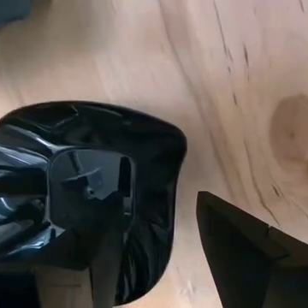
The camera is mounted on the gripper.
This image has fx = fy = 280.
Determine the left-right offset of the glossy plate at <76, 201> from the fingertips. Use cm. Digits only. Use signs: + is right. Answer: -3.3
